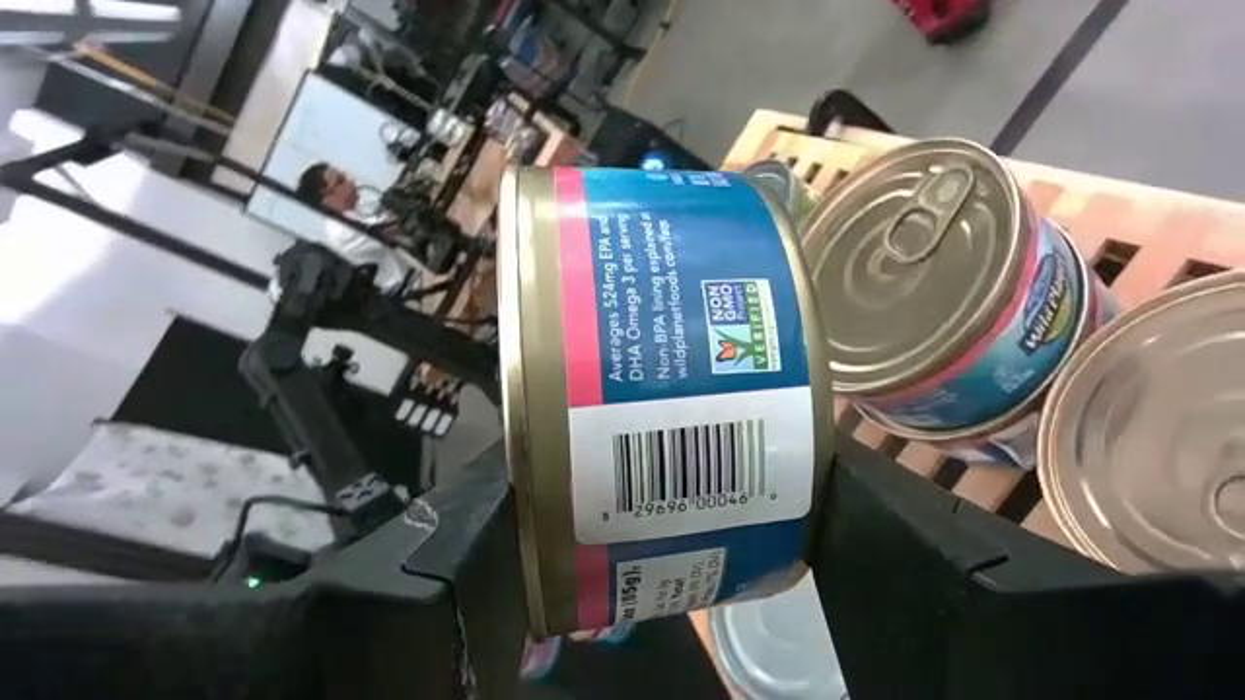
Before the grasp: does the pink-and-white labelled tin fit within a 8 cm grip aperture? True or false?
Answer:
True
What is the true length of the pink-and-white labelled tin, not its size in pixels in centimeters? Roughly is fine. Leave out the unit.
Answer:
7
Checking: how far is the pink-and-white labelled tin from my camera right now in centimeters? Roughly is fine. Leave out the unit.
Answer:
8
